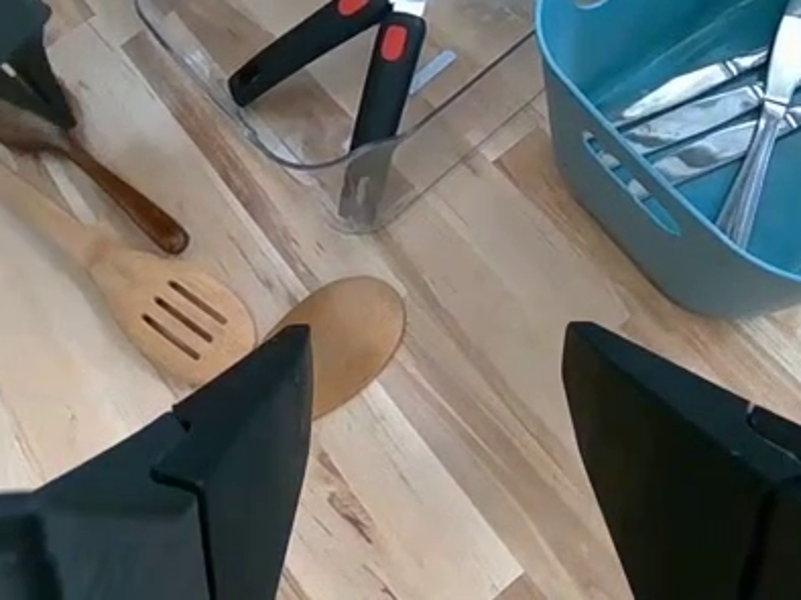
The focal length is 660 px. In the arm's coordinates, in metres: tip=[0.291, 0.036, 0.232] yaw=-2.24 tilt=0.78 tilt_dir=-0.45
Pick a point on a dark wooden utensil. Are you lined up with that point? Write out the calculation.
Dark wooden utensil: pixel (139, 210)
Going straight down, the gripper lands at: (510, 456)
Error right in the picture ≈ -0.216 m
Error up in the picture ≈ 0.146 m
Picture right, in the arm's axes = (cos(yaw), sin(yaw)) = (cos(-2.24), sin(-2.24)) = (-0.620, -0.784)
Picture up, in the arm's axes = (-sin(yaw), cos(yaw)) = (0.784, -0.620)
Move = error right × picture right + error up × picture up = -0.216 × (-0.620, -0.784) + 0.146 × (0.784, -0.620) = (0.248, 0.079) m
Goal = tip + move = (0.291, 0.036) + (0.248, 0.079) = (0.539, 0.115) m
Distance to move = √(0.248² + 0.079²) = 0.260 m
Lined up (within 0.02 m)? 0.260 ≥ 0.02, so no
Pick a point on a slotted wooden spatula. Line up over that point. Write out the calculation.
Slotted wooden spatula: pixel (186, 320)
Going straight down, the gripper lands at: (510, 456)
Error right in the picture ≈ -0.178 m
Error up in the picture ≈ 0.076 m
Picture right, in the arm's axes = (cos(yaw), sin(yaw)) = (cos(-2.24), sin(-2.24)) = (-0.620, -0.784)
Picture up, in the arm's axes = (-sin(yaw), cos(yaw)) = (0.784, -0.620)
Move = error right × picture right + error up × picture up = -0.178 × (-0.620, -0.784) + 0.076 × (0.784, -0.620) = (0.170, 0.092) m
Goal = tip + move = (0.291, 0.036) + (0.170, 0.092) = (0.461, 0.128) m
Distance to move = √(0.170² + 0.092²) = 0.193 m
Already lined up (within 0.02 m)? 0.193 ≥ 0.02, so no
